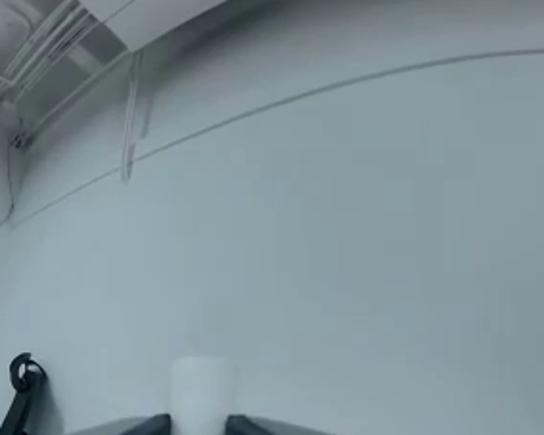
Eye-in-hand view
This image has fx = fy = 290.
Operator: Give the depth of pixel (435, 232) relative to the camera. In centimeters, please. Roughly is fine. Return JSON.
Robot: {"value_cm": 72}
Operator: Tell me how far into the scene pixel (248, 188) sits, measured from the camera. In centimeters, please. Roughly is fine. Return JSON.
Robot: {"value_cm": 99}
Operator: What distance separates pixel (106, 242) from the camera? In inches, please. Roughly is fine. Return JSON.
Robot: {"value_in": 47}
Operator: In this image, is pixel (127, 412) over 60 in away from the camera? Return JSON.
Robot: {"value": false}
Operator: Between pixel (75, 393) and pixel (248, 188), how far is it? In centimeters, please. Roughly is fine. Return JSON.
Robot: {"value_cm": 112}
